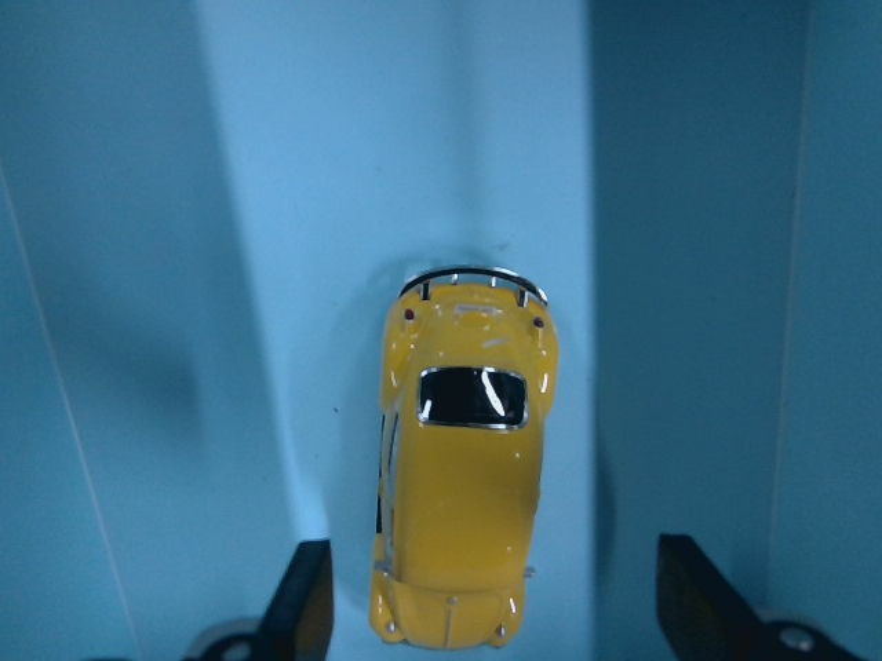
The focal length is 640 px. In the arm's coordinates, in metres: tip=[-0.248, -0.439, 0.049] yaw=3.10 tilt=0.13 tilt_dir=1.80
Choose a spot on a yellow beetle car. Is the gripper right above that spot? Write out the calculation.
Yellow beetle car: at (470, 351)
Going straight down, the gripper lands at: (487, 541)
Offset right in the image ≈ -0.003 m
Offset up in the image ≈ 0.051 m
Image right, in the arm's axes = (cos(yaw), sin(yaw)) = (cos(3.10), sin(3.10)) = (-0.999, 0.042)
Image up, in the arm's axes = (-sin(yaw), cos(yaw)) = (-0.042, -0.999)
Move = offset right * image right + offset up * image up = -0.003 * (-0.999, 0.042) + 0.051 * (-0.042, -0.999) = (0.001, -0.051) m
New position = tip + move = (-0.248, -0.439) + (0.001, -0.051) = (-0.247, -0.490) m
Distance to move = sqrt(0.001^2 + (-0.051)^2) = 0.051 m
Lined up (within 0.02 m)? 0.051 >= 0.02, so no
